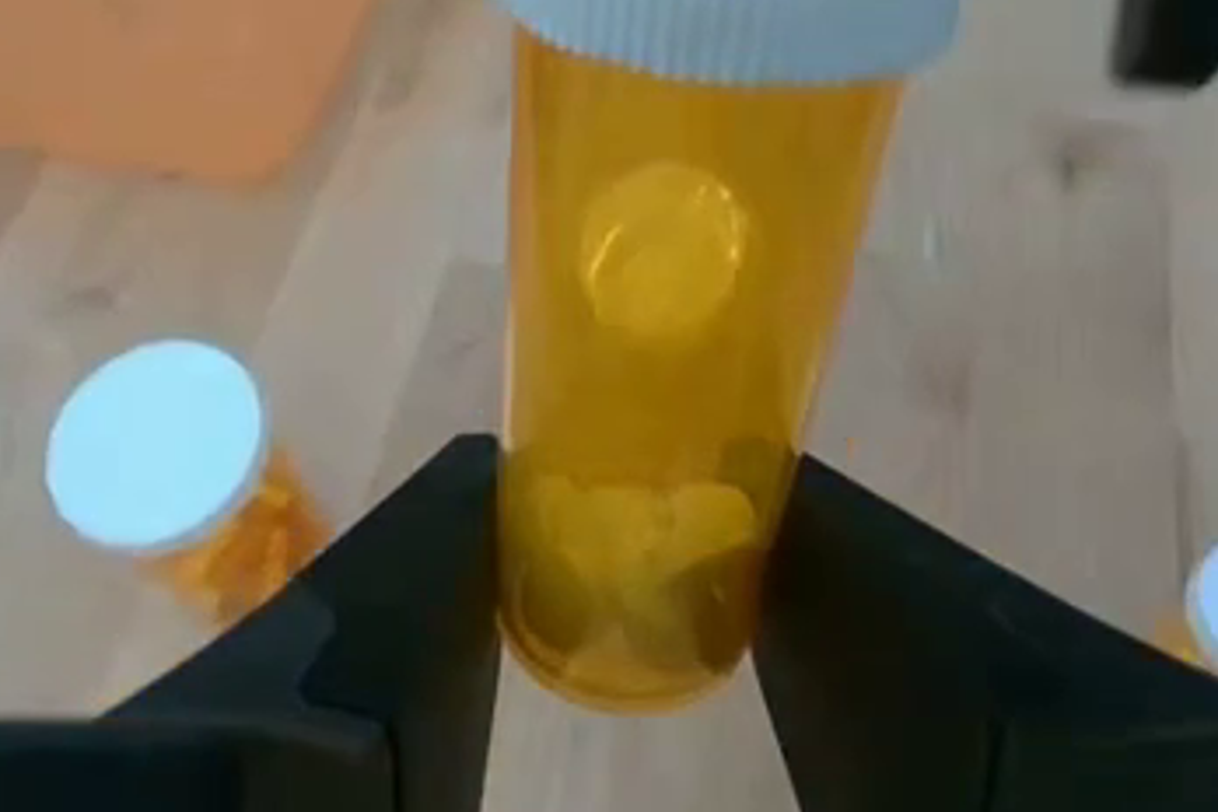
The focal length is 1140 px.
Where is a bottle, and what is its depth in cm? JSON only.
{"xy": [173, 488], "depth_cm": 21.8}
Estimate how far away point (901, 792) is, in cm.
7.0
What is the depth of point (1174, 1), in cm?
6.2
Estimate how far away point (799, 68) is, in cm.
5.6
